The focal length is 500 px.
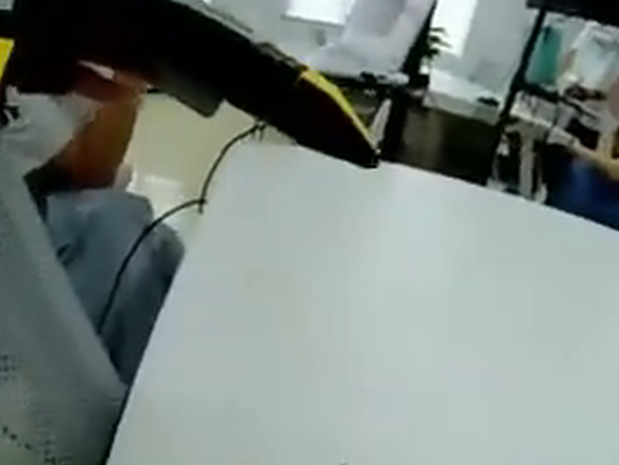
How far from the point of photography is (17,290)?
0.179 metres

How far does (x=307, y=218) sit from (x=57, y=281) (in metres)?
0.283

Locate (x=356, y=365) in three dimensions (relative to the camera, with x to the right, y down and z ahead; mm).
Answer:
(28, 79, 283)

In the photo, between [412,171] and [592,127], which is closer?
[412,171]

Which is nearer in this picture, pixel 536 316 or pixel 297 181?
pixel 536 316

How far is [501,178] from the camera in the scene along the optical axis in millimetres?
2358

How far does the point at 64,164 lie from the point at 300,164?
376mm

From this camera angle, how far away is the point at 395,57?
2.229ft

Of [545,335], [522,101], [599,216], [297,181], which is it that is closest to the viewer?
[545,335]

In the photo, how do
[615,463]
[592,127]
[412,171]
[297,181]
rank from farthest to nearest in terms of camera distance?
[592,127] → [412,171] → [297,181] → [615,463]

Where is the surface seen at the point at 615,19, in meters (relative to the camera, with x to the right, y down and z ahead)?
(1.043, -0.830, 1.406)

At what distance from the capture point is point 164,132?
125.87 inches

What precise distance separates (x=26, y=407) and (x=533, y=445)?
10.49 inches

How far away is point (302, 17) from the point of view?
381.7cm

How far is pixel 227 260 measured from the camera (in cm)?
36.4

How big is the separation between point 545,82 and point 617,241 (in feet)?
3.851

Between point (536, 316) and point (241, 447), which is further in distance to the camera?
point (536, 316)

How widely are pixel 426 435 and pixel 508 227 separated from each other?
395 millimetres

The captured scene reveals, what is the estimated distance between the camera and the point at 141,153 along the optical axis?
277.2 cm

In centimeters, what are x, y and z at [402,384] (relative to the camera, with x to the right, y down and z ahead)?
(5.5, 8.8, 27.6)

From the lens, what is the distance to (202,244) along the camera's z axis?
1.251 ft

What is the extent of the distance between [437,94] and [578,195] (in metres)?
0.694

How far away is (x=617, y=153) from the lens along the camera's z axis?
5.632 feet
